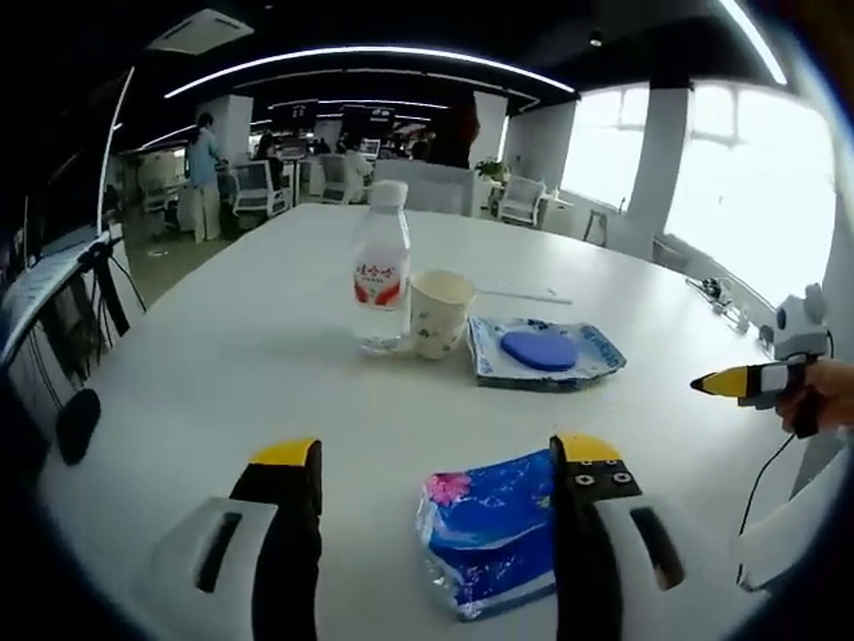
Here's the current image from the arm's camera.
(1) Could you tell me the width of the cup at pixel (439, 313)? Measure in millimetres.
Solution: 55
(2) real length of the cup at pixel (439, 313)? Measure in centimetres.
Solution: 9.6
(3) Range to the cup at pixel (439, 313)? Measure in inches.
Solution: 10.5
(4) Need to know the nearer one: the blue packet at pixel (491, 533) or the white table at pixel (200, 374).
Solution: blue packet
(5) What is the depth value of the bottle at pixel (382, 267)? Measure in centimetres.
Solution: 24.6
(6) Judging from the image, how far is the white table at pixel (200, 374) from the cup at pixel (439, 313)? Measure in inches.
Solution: 10.5
